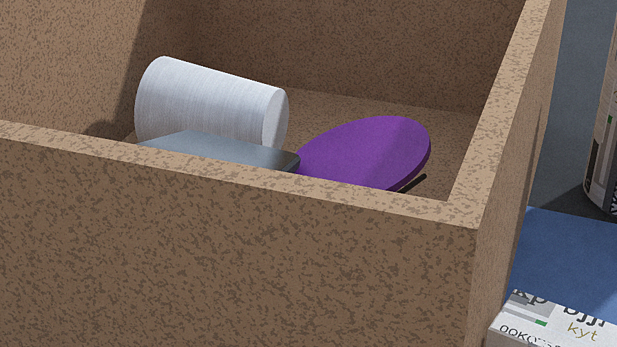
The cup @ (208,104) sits 52.5cm from the camera.
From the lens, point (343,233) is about 22.4cm away.
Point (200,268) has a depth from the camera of 25.1cm.
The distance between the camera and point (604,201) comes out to 50.5cm.
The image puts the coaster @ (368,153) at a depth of 44.2cm.
